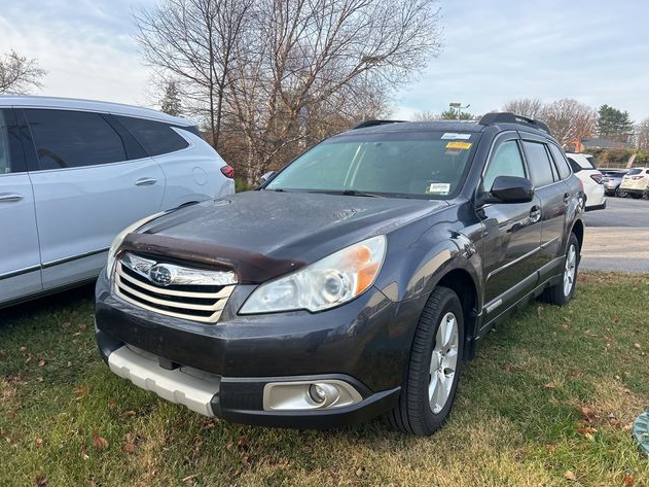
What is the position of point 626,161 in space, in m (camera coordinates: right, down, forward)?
(36.94, -10.05, 60.30)

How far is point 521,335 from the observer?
4.18 meters

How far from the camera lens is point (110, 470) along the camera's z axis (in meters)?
2.30

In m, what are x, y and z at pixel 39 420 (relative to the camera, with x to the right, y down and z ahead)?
(-1.54, 0.95, 2.67)

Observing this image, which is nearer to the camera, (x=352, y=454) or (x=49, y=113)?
(x=352, y=454)

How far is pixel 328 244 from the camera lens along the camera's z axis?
7.19 ft

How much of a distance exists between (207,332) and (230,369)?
183 mm

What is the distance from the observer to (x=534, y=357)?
12.1ft

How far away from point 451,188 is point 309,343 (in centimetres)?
156

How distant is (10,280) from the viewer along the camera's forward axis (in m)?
3.48

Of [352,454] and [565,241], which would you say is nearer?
[352,454]

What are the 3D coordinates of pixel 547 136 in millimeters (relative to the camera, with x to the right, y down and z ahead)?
(2208, -1058, 4883)

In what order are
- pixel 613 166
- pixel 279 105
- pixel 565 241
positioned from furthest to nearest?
pixel 613 166
pixel 279 105
pixel 565 241

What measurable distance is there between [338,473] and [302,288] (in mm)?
953

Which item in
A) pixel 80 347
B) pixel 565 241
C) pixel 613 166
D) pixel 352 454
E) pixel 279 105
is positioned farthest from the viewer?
pixel 613 166

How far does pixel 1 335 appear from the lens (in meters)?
3.73

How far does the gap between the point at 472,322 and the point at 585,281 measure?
3986 mm

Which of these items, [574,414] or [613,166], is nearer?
[574,414]

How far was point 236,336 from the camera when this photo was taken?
2.02 m

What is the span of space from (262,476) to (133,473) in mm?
599

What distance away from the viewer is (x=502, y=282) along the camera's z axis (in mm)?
3349

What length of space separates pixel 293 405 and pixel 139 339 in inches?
31.2

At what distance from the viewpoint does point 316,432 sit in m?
2.64
